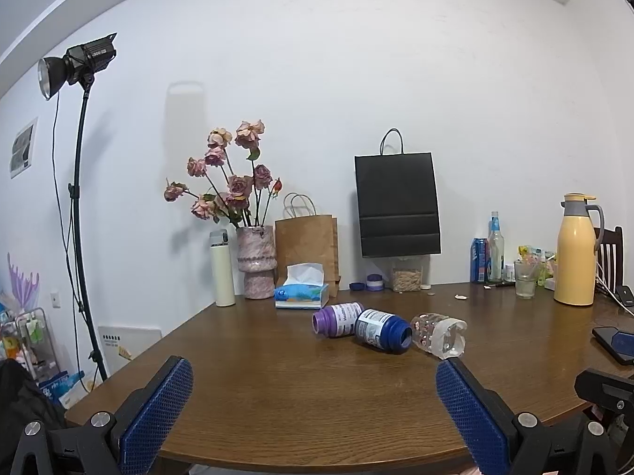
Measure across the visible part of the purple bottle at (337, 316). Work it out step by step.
Real span: about 6.5 cm
Edges: (336, 304), (340, 337)
Span in pixels = sqrt((340 - 336)^2 + (337 - 304)^2) = 33 px
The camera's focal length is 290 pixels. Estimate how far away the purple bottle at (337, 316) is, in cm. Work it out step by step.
Depth = focal length * real span / span in pixels = 290 * 6.5 / 33 = 57.1 cm
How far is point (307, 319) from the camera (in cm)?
69.4
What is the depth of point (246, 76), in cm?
90.4
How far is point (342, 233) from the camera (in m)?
0.98
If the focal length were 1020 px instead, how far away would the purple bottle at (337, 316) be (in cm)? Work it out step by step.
Depth = focal length * real span / span in pixels = 1020 * 6.5 / 33 = 200.9 cm
